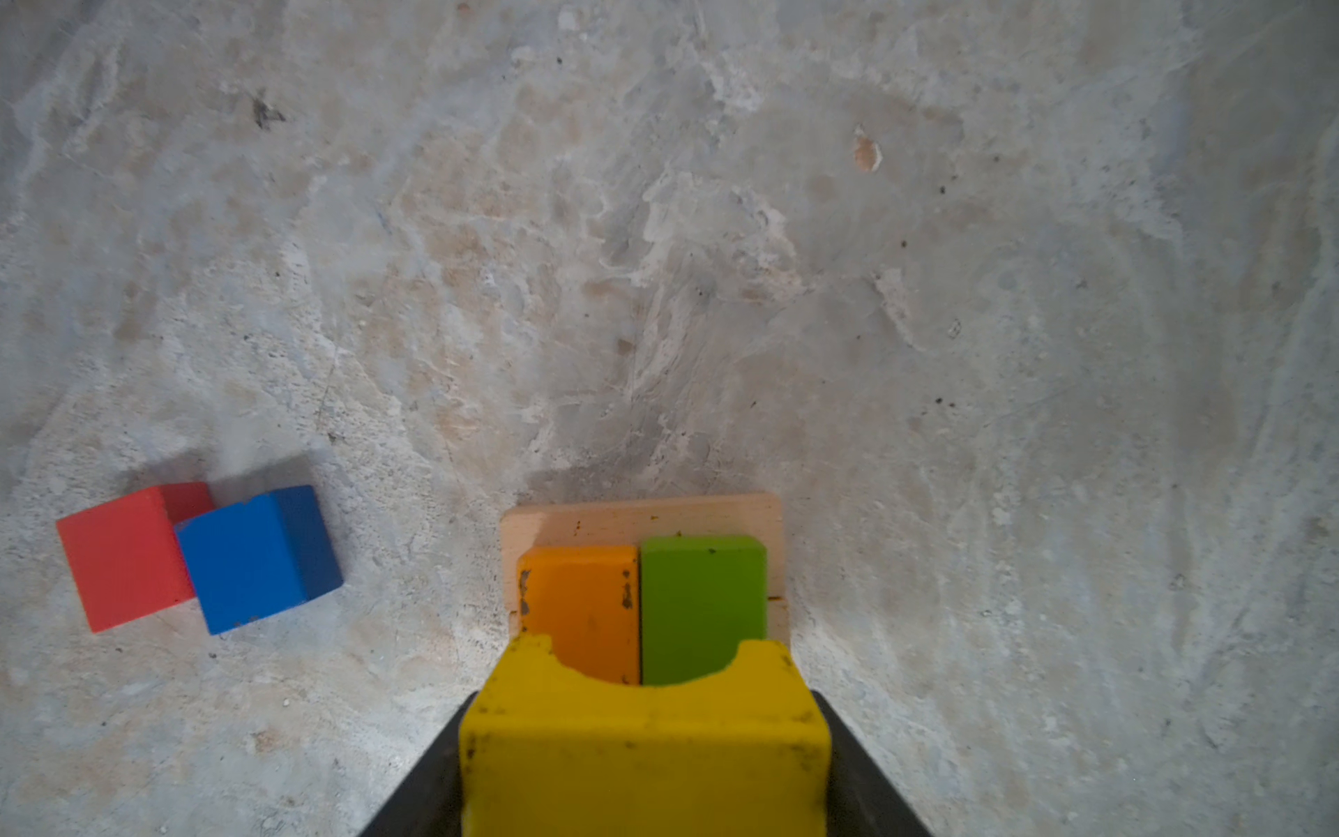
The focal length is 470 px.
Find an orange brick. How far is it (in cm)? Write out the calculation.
Location: (574, 582)
Endpoints: (520, 616), (639, 614)
Apparent size = √((639 - 520)² + (616 - 614)²) = 119 px
Actual size ≈ 2.8 cm
Distance = focal length · actual size / apparent size = 470 · 2.8 / 119 = 11.1 cm
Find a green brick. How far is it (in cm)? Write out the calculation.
Location: (704, 577)
Endpoints: (641, 611), (766, 611)
Apparent size = 766 - 641 = 125 px
Actual size ≈ 2.9 cm
Distance = focal length · actual size / apparent size = 470 · 2.9 / 125 = 10.9 cm
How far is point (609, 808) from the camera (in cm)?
7.1
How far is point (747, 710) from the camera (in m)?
0.08
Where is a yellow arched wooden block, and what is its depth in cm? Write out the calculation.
Location: (583, 757)
Endpoints: (460, 736), (830, 736)
Apparent size = 830 - 460 = 370 px
Actual size ≈ 5.7 cm
Distance = focal length · actual size / apparent size = 470 · 5.7 / 370 = 7.2 cm
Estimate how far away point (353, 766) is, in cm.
14.1
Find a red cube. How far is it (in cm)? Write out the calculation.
Location: (123, 553)
Endpoints: (127, 496), (166, 607)
Apparent size = √((166 - 127)² + (607 - 496)²) = 118 px
Actual size ≈ 3.0 cm
Distance = focal length · actual size / apparent size = 470 · 3.0 / 118 = 11.9 cm
